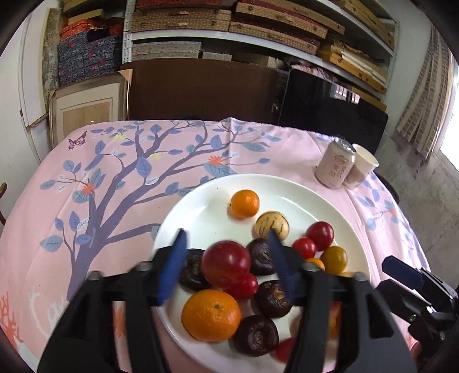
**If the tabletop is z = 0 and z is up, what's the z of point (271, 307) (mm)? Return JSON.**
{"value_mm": 28}

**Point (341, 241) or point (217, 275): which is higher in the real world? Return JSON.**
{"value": "point (217, 275)"}

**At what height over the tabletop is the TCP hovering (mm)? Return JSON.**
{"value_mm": 69}

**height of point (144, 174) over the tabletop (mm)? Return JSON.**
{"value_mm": 0}

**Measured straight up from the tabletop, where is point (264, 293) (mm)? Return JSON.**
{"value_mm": 27}

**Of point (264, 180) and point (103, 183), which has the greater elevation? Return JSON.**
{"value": "point (264, 180)"}

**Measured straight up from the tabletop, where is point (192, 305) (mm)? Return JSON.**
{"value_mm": 45}

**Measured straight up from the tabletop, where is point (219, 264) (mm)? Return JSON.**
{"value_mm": 62}

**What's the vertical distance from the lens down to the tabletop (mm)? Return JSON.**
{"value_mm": 184}

